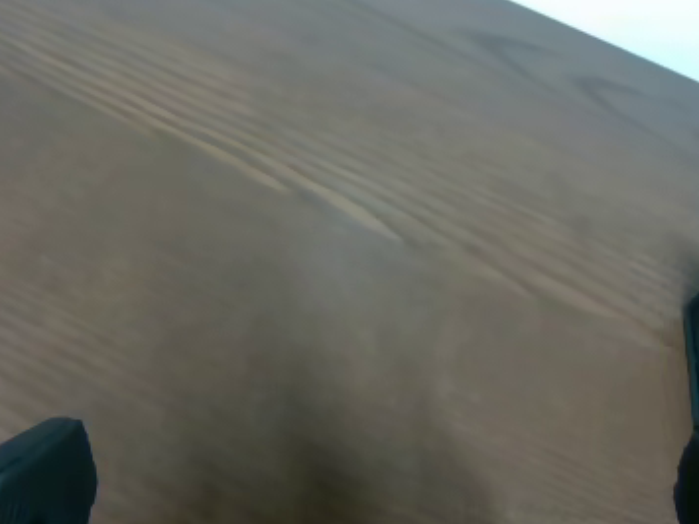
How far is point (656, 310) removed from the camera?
342 millimetres

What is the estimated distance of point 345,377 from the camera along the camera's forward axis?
267 mm

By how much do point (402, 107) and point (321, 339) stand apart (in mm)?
190

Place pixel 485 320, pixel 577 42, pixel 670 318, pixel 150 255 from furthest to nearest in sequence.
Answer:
pixel 577 42
pixel 670 318
pixel 485 320
pixel 150 255

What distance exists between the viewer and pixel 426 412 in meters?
0.27

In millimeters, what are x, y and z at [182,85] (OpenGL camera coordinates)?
(-94, 100, -362)

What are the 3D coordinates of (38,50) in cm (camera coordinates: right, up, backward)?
(-17.0, 11.6, -35.1)

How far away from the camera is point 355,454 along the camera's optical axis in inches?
9.71

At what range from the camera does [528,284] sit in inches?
12.98

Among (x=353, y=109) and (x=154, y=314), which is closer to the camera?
(x=154, y=314)

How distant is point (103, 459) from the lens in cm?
22.3

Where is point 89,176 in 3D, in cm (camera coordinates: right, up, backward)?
(-12.1, 4.0, -30.2)

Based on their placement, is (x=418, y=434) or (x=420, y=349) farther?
(x=420, y=349)

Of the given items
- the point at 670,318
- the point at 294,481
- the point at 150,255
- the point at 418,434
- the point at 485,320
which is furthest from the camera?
the point at 670,318

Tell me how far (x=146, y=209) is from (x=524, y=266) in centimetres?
19.3

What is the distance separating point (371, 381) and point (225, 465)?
6.9 centimetres

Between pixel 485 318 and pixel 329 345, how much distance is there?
0.08 metres

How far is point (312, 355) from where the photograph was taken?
0.27 meters

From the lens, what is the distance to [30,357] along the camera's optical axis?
240 mm

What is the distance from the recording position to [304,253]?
305mm

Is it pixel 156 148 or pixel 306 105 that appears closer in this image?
pixel 156 148

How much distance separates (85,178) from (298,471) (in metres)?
0.17

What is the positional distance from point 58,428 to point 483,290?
0.824 ft
